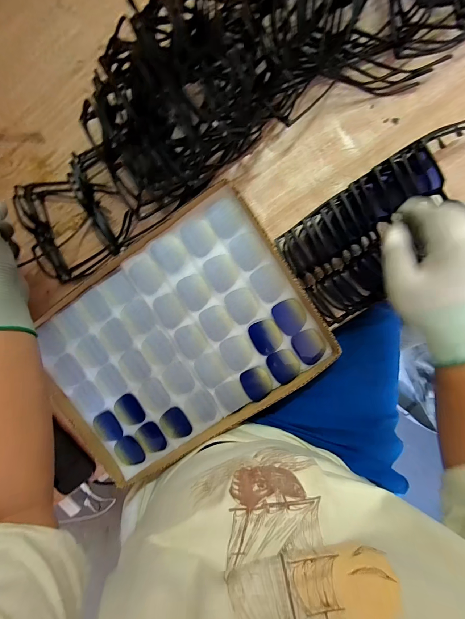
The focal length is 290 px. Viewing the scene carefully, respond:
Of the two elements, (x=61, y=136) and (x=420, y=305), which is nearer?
(x=420, y=305)

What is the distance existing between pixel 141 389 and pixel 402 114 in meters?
0.543

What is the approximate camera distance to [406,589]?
0.646ft

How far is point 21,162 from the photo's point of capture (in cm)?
45.3

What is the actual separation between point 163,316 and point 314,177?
30.0 cm

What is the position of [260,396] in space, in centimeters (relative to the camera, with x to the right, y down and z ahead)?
(3.9, 13.4, 42.9)

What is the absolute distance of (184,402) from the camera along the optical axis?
0.431 m

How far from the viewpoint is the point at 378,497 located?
27.5 cm

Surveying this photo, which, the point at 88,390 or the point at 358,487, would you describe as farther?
the point at 88,390

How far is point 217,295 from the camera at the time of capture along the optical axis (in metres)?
0.421

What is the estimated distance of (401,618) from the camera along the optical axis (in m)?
0.182

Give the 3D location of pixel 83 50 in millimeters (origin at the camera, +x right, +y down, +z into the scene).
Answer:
(-226, -383, 448)

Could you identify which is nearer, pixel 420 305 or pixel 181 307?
pixel 420 305

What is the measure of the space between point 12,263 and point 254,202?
1.057 ft

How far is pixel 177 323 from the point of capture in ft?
1.407

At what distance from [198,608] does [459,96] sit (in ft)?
2.126

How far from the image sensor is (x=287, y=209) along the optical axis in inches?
17.60

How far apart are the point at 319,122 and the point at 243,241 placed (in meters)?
0.201

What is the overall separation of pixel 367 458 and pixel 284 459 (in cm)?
16.3

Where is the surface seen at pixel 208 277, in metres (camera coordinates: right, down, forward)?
(-0.037, -0.044, 0.419)

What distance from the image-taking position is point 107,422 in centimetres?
43.4
